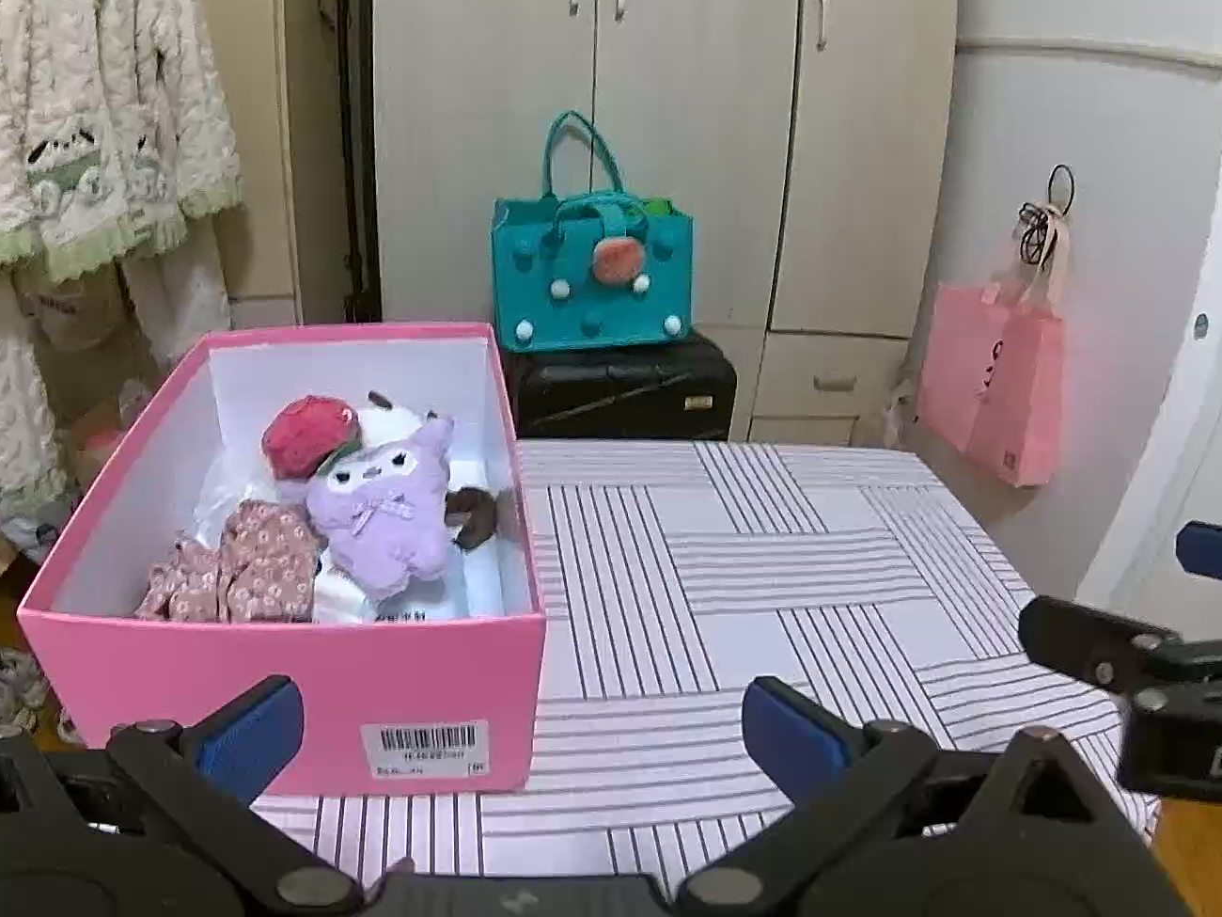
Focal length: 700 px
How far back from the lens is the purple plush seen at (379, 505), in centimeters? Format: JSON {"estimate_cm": 34.1}
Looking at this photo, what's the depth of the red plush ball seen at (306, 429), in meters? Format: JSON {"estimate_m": 0.358}
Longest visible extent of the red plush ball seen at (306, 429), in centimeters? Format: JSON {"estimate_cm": 5.2}
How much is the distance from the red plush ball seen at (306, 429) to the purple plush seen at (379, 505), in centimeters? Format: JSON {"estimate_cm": 6.2}
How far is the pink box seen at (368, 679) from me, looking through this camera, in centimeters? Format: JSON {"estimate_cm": 23.7}
